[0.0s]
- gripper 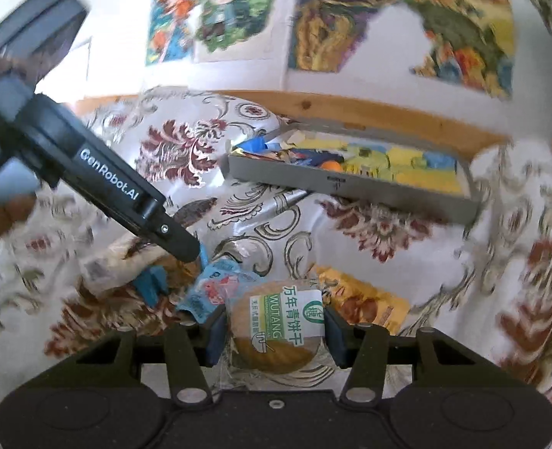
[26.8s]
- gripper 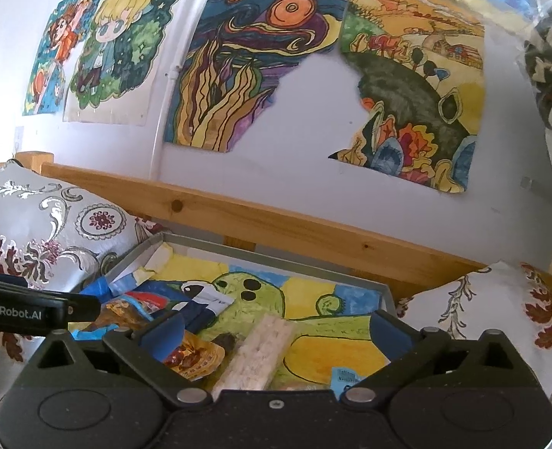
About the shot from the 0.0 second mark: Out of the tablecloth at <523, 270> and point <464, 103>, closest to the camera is the tablecloth at <523, 270>.
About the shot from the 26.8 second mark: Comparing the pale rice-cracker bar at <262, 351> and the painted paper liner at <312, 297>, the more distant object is the painted paper liner.
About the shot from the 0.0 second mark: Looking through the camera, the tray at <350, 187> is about 35 cm away.
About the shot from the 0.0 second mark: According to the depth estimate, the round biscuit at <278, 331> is 12 cm from the camera.
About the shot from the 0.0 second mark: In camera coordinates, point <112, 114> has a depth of 50 cm.
